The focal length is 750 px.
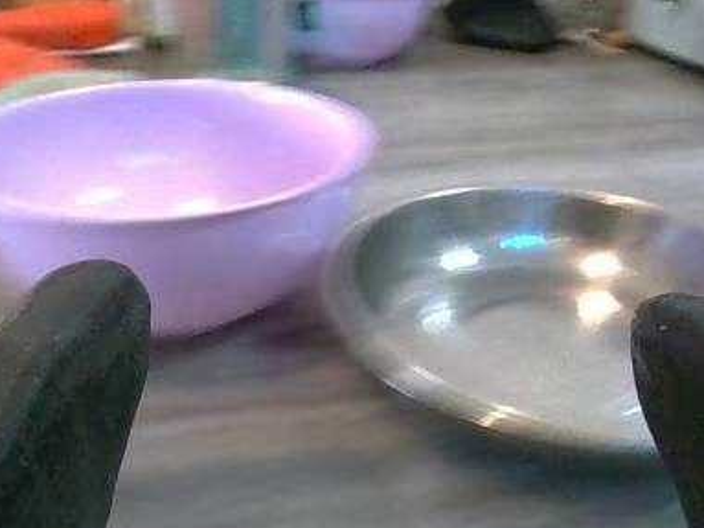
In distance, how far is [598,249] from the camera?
29.5 cm

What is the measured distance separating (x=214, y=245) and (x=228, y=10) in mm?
258

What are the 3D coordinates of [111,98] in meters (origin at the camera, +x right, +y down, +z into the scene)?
(-0.100, -0.069, 0.312)

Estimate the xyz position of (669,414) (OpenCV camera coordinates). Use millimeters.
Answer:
(39, 19, 93)

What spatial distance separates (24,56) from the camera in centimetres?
51.5

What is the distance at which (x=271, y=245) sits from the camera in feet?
0.745

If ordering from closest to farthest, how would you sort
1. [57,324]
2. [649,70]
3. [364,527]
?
[57,324] < [364,527] < [649,70]

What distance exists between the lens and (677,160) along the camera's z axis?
1.455 ft

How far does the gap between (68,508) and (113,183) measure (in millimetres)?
249

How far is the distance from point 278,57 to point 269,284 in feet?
0.839

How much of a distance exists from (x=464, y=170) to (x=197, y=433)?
0.251m

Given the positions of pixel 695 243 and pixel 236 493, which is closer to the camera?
pixel 236 493

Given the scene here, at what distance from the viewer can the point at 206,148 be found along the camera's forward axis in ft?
1.048

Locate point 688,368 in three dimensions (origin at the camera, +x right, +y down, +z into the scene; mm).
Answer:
(40, 12, 88)

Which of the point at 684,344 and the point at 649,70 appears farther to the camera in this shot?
the point at 649,70

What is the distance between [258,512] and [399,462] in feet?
0.140

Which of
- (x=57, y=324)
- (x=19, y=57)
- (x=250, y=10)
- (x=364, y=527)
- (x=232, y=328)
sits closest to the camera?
(x=57, y=324)

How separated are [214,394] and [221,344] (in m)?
0.026

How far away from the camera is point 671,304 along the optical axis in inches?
3.81

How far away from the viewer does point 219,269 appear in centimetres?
22.6

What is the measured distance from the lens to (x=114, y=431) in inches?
3.44

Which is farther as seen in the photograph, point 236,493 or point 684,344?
point 236,493

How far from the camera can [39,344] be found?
0.244ft
